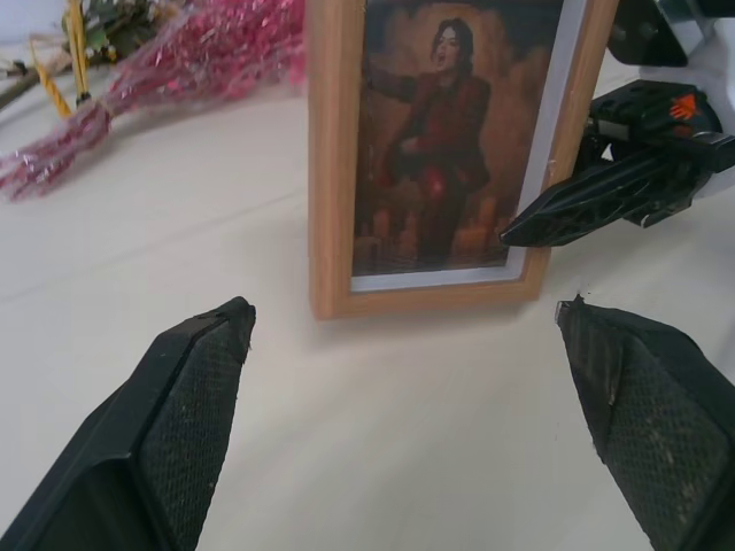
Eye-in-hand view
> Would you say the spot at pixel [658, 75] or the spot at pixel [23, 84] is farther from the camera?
The spot at pixel [23, 84].
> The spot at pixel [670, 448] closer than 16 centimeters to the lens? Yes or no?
Yes.
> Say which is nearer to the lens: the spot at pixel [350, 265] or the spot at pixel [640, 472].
The spot at pixel [640, 472].
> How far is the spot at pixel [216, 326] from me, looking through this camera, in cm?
8.6 centimeters.
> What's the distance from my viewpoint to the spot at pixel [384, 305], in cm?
20.6 centimeters.
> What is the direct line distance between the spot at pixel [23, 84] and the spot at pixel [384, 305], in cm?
38.1 centimeters.
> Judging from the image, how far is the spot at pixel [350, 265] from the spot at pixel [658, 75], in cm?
16.7 centimeters.
